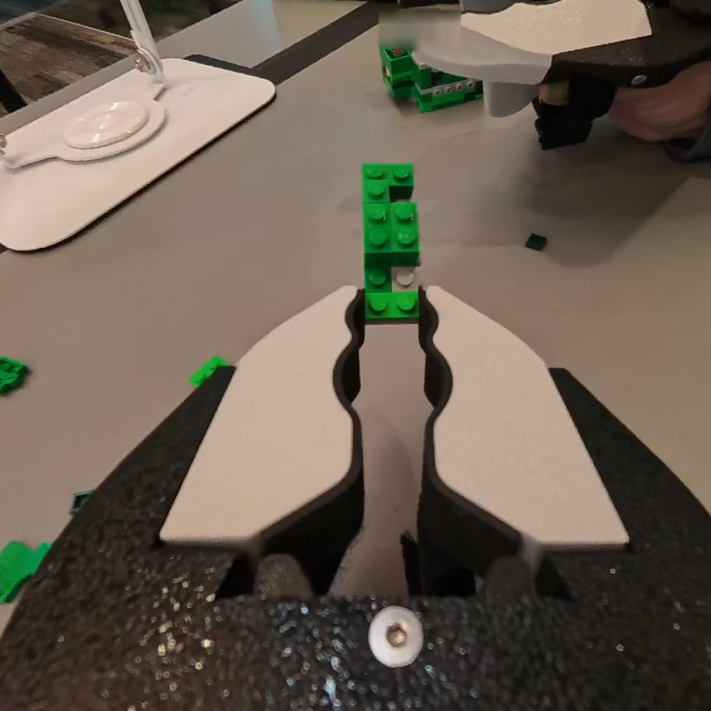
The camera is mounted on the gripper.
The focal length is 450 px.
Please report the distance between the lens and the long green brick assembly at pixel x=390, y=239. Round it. 5 in.
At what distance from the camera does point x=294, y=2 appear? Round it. Maybe 19 in.
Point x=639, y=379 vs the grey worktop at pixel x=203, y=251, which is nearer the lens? Point x=639, y=379.
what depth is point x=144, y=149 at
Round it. Point x=144, y=149 sits about 13 in away.
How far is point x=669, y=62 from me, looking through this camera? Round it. Close to 6 in.
